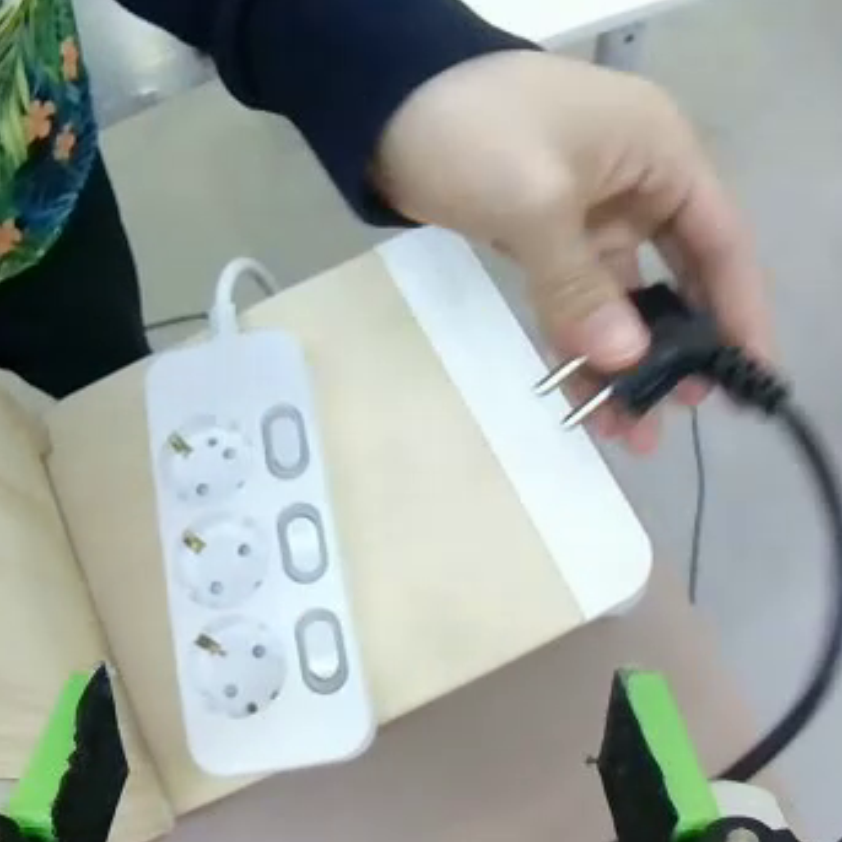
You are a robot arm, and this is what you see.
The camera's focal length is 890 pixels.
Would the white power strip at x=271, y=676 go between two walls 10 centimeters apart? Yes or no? Yes
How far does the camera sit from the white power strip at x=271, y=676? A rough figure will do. 36 centimeters
